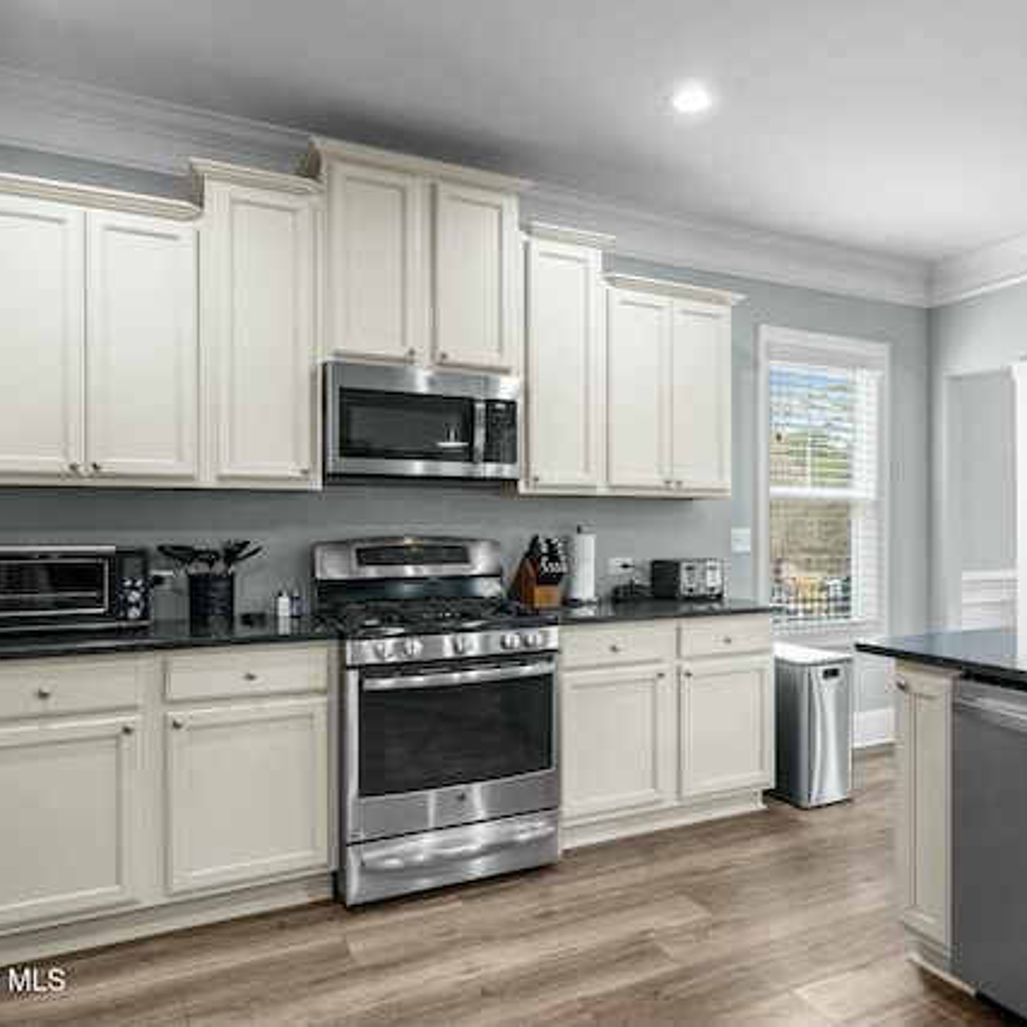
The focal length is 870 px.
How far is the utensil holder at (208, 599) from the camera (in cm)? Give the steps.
Edges: (211, 572), (211, 627)
Physical size ≈ 20.1 cm
Size in the image = 627 - 572 = 55 px
Distance from the camera = focal length × physical size / size in the image = 870 × 20.1 / 55 = 317.9 cm
